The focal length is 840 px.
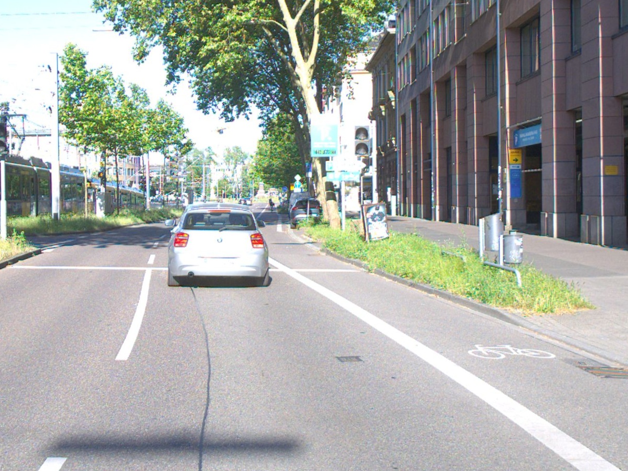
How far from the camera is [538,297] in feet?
38.4

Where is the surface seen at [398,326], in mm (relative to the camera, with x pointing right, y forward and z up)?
(1037, 10543, -1073)

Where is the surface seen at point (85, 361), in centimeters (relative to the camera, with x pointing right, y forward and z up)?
(-217, 789, -114)

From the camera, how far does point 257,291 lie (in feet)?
46.1

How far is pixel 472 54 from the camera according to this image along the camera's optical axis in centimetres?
3765

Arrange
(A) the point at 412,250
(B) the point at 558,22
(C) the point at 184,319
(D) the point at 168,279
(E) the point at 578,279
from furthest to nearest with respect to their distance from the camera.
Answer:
1. (B) the point at 558,22
2. (A) the point at 412,250
3. (D) the point at 168,279
4. (E) the point at 578,279
5. (C) the point at 184,319

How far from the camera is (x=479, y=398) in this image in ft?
22.5

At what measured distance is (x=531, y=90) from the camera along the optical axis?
3025cm

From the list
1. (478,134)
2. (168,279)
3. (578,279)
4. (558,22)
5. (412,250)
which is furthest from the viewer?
(478,134)

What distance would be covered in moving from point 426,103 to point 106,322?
44338 millimetres

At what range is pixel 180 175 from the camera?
7518 centimetres

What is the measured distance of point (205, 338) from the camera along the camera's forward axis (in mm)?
9364

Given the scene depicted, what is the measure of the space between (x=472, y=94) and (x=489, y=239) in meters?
22.7

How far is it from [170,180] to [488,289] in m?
64.8

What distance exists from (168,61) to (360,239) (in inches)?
853

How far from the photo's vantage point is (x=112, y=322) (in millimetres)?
10264

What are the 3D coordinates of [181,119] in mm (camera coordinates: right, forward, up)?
(-10917, 68297, 9039)

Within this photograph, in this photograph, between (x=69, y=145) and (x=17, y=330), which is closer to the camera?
(x=17, y=330)

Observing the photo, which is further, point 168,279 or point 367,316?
point 168,279

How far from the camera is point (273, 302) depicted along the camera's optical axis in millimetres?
12709

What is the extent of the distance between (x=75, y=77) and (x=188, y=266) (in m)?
29.3

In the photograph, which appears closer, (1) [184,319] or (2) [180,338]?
(2) [180,338]

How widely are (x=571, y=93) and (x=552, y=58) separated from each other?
1522 millimetres
